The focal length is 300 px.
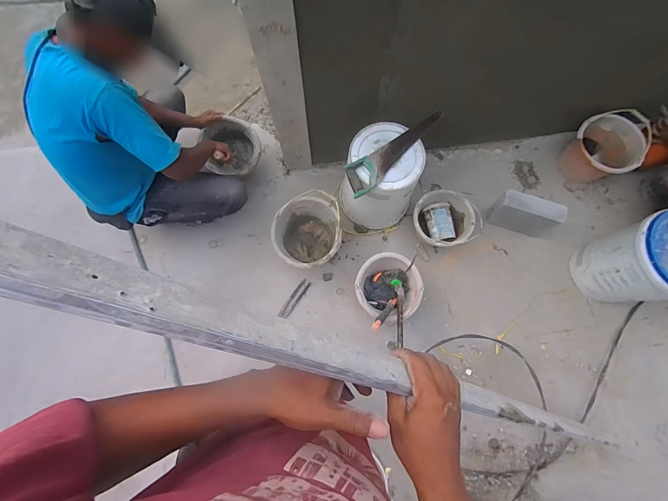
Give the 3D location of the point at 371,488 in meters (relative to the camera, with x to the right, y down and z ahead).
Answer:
(0.039, 0.249, 0.315)

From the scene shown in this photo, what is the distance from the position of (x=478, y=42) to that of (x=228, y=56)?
3.816 feet

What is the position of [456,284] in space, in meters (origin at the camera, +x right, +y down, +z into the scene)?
(0.525, 0.146, 1.298)

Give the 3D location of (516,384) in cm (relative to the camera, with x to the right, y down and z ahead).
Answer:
(69.0, 50.5, 114.1)

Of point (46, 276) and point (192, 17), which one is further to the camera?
point (192, 17)

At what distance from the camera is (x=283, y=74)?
90.8 cm

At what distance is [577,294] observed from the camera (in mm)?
1273

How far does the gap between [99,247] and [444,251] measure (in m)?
1.43

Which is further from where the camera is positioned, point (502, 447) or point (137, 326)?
point (502, 447)

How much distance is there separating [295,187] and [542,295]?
1182 mm

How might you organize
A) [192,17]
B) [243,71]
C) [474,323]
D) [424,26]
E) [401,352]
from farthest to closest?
1. [243,71]
2. [192,17]
3. [474,323]
4. [424,26]
5. [401,352]

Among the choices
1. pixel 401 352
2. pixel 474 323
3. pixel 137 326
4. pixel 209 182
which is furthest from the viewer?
pixel 474 323

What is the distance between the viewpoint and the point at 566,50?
1.11 meters

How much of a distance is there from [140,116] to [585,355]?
1753mm

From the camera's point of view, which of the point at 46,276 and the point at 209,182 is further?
the point at 209,182

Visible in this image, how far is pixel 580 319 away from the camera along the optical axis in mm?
1251

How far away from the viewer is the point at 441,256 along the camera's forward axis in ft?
4.30

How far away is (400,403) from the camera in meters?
0.33

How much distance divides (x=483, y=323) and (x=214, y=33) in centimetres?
181.3

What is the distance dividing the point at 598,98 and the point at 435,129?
0.81m

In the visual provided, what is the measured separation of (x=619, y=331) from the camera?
1.22 metres

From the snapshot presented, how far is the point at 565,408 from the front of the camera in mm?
1139

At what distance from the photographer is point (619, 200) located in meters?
1.33
